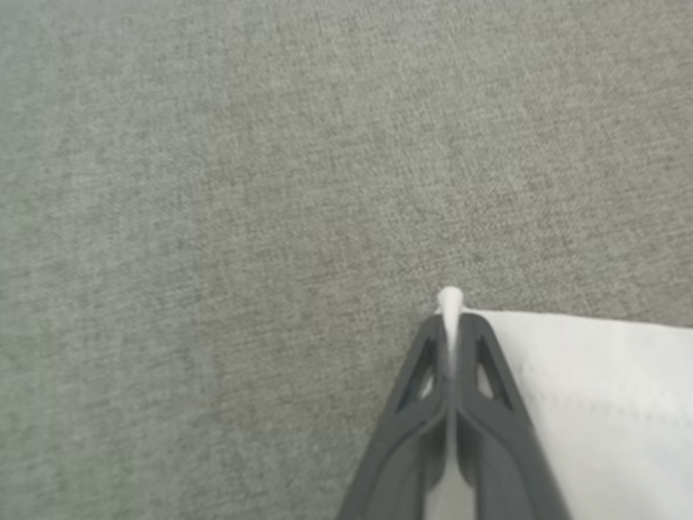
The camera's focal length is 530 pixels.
Query: Work out whether the grey cloth-topped desk at column 80, row 226 or the spot at column 48, row 37 is the more distant one.
Result: the spot at column 48, row 37
Query: What's the depth of the spot at column 371, row 95 in this frame? In centimetres, please. No need to be exact.
Result: about 11 centimeters
Query: which one closer to camera, the spot at column 600, row 174 or the spot at column 122, row 125?
Result: the spot at column 600, row 174
Query: Quick one: depth of the spot at column 243, row 455? In centimetres, please. No need to be exact.
Result: about 9 centimeters
Query: What's the range from the camera to the spot at column 276, row 173? In centimetres, please. No need to be exact.
Result: about 11 centimeters
Query: From the camera, how far is the spot at column 70, row 62? In centimetres, please. No need to be exact.
Result: about 13 centimeters
